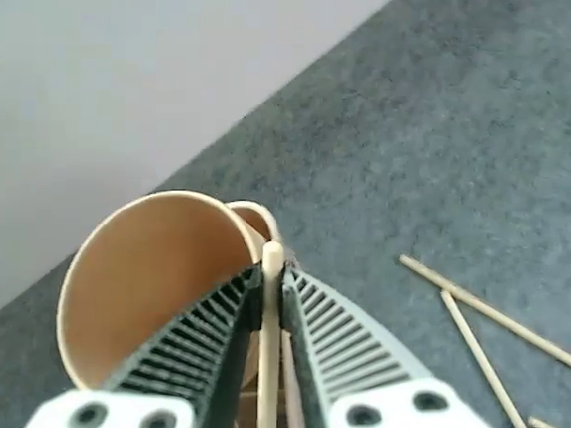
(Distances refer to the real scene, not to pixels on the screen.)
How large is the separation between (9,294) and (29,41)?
0.24 meters

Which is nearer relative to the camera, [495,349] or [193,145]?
[495,349]

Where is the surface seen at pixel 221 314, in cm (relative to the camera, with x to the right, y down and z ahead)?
(-1.6, 2.5, 10.6)

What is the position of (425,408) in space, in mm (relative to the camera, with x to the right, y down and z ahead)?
(25, 35, 76)

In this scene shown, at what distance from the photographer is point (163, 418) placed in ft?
0.24

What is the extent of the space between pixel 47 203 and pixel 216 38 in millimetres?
194

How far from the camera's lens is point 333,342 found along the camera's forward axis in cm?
9.6

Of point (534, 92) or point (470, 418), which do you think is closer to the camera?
point (470, 418)

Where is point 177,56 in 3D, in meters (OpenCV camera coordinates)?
(-0.083, -0.122, 0.330)

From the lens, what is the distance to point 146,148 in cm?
37.0

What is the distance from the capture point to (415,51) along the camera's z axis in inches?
14.45

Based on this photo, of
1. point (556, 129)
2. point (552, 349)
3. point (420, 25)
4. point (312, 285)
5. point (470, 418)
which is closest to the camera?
point (470, 418)

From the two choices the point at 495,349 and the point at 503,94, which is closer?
the point at 495,349

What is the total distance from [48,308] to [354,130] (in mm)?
315

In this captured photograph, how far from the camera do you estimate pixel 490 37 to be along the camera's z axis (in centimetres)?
35.1

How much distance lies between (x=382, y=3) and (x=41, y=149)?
12.67 inches

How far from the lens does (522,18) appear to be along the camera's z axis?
348 mm

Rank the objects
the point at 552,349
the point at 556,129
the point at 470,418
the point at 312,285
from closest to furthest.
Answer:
the point at 470,418 < the point at 312,285 < the point at 552,349 < the point at 556,129

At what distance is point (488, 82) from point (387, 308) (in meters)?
0.20

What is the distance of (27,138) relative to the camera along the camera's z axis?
31.1 centimetres

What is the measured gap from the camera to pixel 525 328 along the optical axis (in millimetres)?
260

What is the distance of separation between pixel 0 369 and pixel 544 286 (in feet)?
1.45

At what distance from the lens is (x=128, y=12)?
288 millimetres
